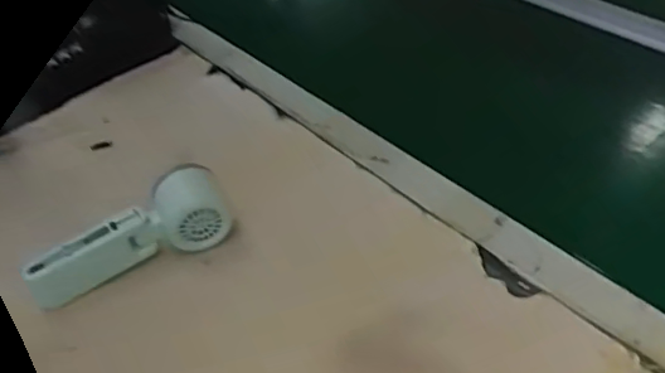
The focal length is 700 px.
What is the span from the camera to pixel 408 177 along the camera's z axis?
634mm

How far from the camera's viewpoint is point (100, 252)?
586mm

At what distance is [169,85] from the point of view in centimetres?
85.6

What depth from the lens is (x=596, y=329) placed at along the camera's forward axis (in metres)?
0.49

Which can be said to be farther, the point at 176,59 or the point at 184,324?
the point at 176,59

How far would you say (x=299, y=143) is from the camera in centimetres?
72.1

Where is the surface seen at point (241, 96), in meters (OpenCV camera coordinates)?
(-0.101, -0.100, 0.778)

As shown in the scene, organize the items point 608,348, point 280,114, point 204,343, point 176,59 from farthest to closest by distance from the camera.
point 176,59 > point 280,114 > point 204,343 > point 608,348

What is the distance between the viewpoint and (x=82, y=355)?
53.8 centimetres

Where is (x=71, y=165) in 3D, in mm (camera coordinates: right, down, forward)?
(-285, -23, 767)

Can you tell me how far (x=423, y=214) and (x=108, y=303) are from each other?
0.895 ft

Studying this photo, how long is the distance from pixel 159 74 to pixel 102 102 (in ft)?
0.28

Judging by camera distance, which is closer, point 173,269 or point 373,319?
point 373,319

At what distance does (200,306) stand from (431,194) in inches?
8.54

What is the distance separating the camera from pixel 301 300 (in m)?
0.54

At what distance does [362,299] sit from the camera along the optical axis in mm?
531

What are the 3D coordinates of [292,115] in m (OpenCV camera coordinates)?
(-0.041, -0.073, 0.725)

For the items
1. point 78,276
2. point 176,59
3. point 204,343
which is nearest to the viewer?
point 204,343

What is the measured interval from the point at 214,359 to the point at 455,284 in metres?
0.19

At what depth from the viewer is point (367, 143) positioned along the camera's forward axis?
0.68 metres

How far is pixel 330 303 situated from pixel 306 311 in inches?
0.76

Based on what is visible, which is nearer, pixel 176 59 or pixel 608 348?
pixel 608 348

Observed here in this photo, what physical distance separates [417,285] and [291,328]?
3.98 inches
